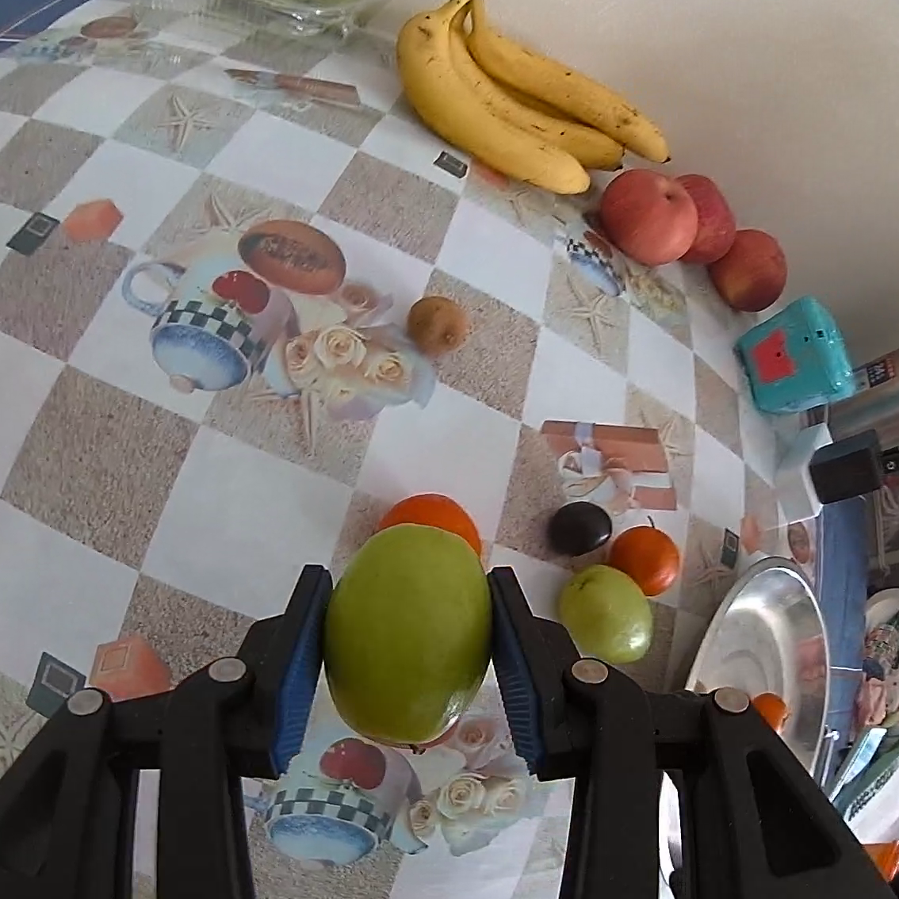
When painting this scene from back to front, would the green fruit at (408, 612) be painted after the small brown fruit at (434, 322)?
Yes.
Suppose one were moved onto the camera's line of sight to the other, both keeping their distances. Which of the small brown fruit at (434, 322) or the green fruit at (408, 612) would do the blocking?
The green fruit.
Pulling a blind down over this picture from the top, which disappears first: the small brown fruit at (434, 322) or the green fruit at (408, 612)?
The small brown fruit.
